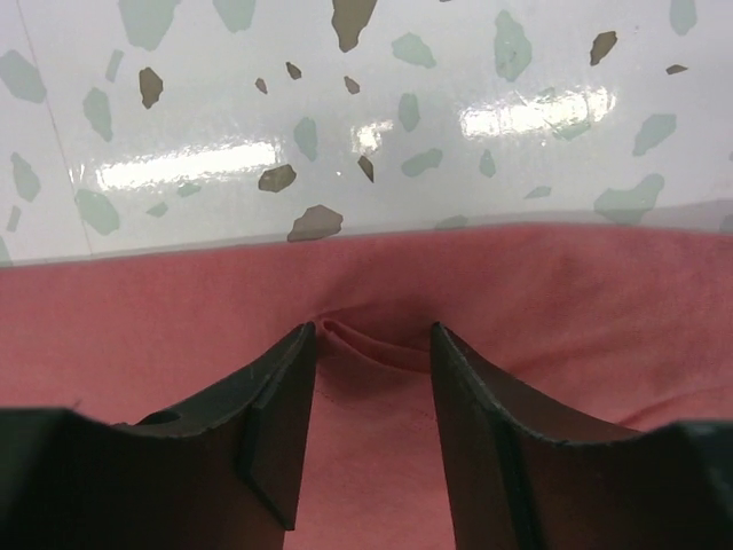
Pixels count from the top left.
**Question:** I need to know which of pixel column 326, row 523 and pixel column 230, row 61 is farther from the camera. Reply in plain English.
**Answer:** Pixel column 326, row 523 is deeper.

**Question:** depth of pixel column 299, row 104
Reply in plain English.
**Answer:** About 0.148 m from the camera.

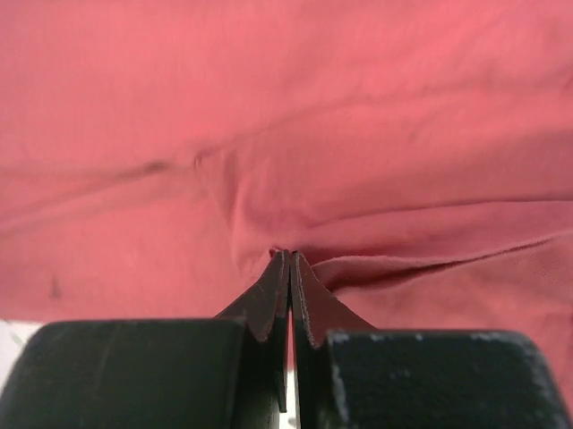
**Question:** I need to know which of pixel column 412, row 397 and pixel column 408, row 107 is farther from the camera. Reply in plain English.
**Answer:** Pixel column 408, row 107 is deeper.

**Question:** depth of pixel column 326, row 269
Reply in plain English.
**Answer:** About 0.178 m from the camera.

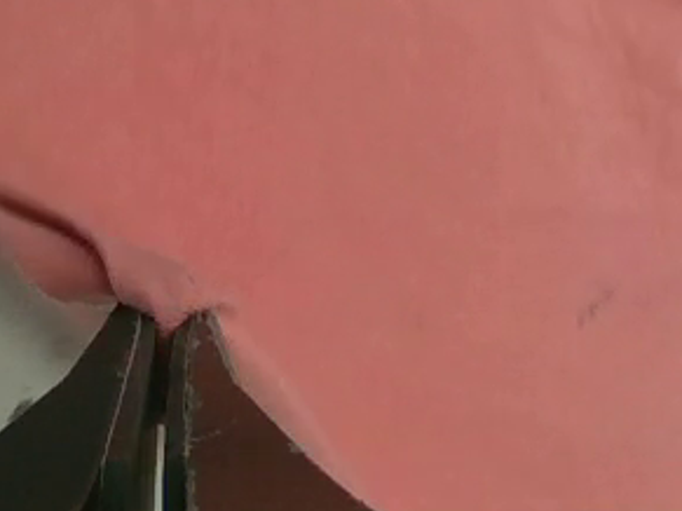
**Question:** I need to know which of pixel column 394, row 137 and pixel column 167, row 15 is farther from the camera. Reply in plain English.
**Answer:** Pixel column 394, row 137 is deeper.

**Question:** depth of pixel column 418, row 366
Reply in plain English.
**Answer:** About 0.377 m from the camera.

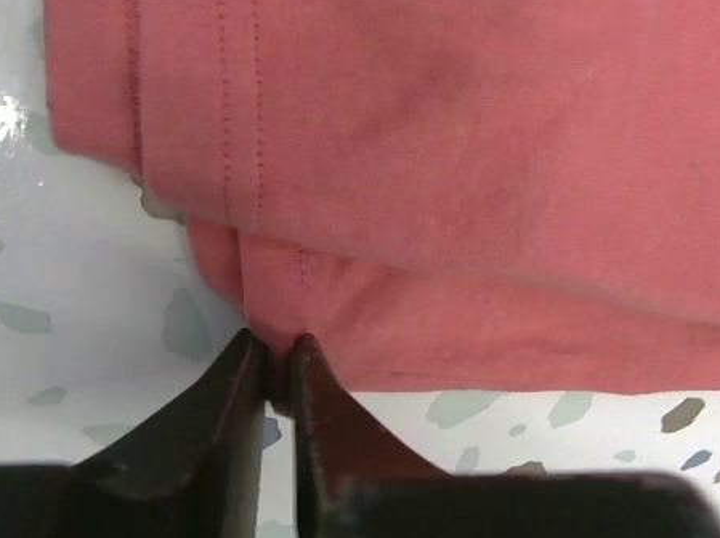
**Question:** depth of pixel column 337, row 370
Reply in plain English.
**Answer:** About 0.155 m from the camera.

